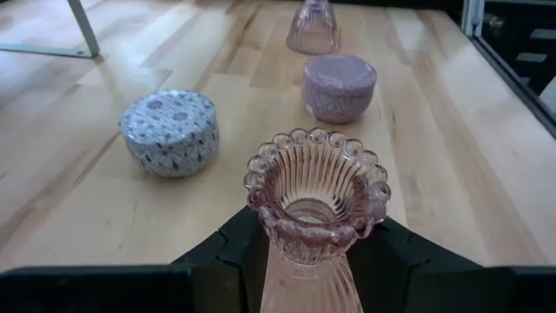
### What is the depth value of the surface at (480, 249) in centimetres? Round it. Just the number.
18

### Please report the distance between the lens and the blue-patterned candle. [centimetres] Round it. Just the number. If something is missing from the image, reply 'n/a'.
18

### What distance separates the mauve candle from the camera in centimetres? Round it. Just the number. If something is missing from the image, reply 'n/a'.
23

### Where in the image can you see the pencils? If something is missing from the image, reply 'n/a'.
n/a

### What's the camera depth reading for the surface at (61, 123) in centimetres? Round it. Just the number.
24

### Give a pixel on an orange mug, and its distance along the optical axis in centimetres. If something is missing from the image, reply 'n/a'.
n/a

